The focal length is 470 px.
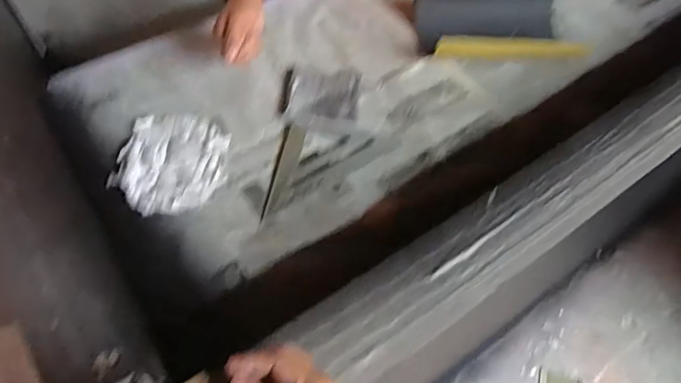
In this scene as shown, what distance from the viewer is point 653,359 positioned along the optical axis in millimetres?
1399

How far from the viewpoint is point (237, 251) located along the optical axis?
2.088 feet

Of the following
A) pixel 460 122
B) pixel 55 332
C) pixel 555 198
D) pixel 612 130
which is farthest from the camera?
pixel 460 122

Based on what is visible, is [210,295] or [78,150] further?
[78,150]

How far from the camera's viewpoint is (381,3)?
0.941 m

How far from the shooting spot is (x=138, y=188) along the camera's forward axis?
2.168 feet

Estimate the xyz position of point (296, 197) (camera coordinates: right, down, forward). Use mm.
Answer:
(-64, 9, 689)

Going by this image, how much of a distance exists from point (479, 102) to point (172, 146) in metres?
0.497

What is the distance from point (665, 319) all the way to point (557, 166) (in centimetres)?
113.2

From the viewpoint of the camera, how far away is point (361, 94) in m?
0.791

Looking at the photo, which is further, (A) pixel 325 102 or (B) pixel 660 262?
(B) pixel 660 262

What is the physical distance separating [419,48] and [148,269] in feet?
1.946

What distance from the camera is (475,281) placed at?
53.4 centimetres

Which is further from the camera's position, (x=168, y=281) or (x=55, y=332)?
(x=168, y=281)

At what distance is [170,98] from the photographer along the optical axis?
2.520 ft

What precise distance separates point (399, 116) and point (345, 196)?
17.6 centimetres

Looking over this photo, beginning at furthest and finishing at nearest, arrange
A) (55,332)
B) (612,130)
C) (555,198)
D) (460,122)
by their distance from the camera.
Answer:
(460,122), (612,130), (555,198), (55,332)

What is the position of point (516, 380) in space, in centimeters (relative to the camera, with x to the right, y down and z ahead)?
(51.0, 55.0, 137.7)

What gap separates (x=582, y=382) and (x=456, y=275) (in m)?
1.118

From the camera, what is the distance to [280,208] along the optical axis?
67.7 centimetres

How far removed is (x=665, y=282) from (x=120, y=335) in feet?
5.161

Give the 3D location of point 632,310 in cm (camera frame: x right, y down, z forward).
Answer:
(89.5, 36.6, 145.5)

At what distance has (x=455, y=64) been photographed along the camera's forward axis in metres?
0.846
